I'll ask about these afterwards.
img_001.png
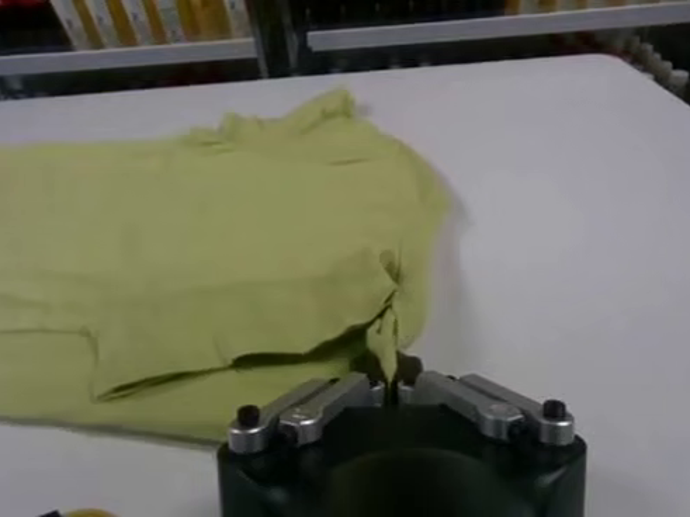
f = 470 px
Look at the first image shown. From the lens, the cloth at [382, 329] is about 259 mm away.
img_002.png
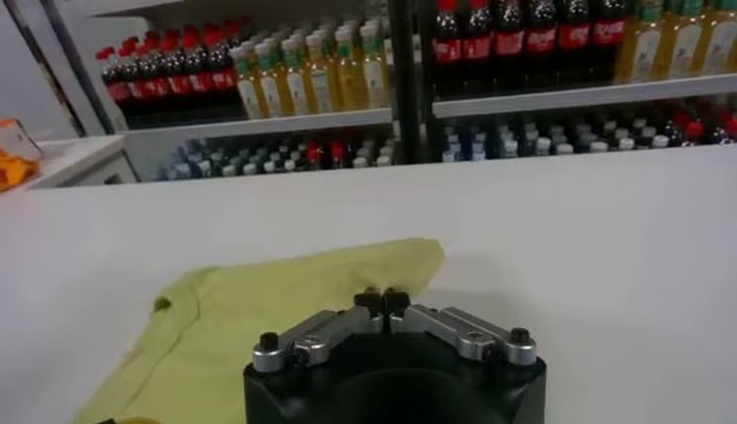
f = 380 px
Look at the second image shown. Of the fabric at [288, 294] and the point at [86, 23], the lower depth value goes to the fabric at [288, 294].
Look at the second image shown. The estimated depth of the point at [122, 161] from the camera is 948 mm.
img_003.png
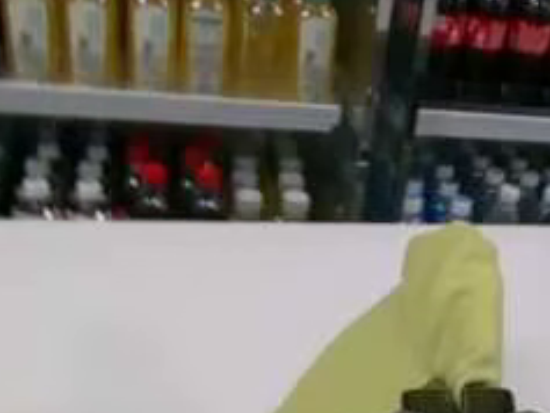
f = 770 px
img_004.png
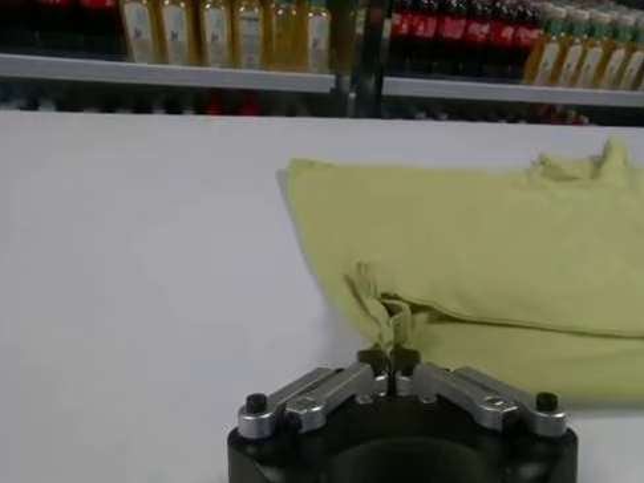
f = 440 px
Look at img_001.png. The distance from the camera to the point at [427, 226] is 323 mm.
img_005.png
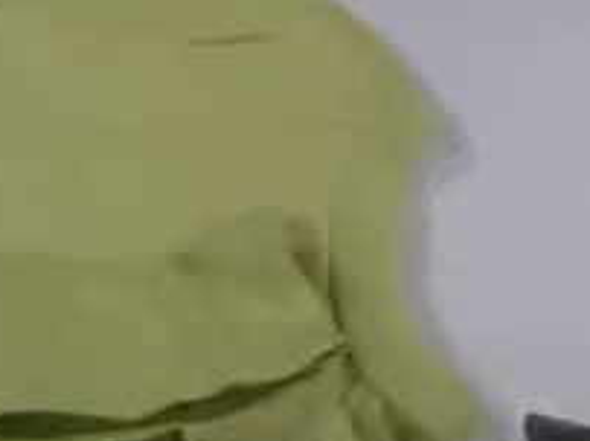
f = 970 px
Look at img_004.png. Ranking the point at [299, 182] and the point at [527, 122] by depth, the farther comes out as the point at [527, 122].
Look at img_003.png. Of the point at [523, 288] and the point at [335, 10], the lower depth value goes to the point at [523, 288].
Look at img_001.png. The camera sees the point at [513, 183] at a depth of 360 mm.
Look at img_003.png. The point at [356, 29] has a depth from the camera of 1023 mm.
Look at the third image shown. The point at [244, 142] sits 1304 mm from the camera.
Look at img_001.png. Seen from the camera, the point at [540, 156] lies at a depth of 387 mm.
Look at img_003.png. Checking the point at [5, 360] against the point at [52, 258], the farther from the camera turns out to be the point at [52, 258].
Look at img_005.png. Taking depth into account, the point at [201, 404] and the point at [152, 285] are 49 mm apart.
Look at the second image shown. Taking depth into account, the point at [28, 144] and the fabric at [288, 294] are 879 mm apart.
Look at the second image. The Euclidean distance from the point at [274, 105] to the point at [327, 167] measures 231 mm.
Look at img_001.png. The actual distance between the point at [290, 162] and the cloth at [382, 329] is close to 210 mm.
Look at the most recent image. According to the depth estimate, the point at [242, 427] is 242 mm from the camera.
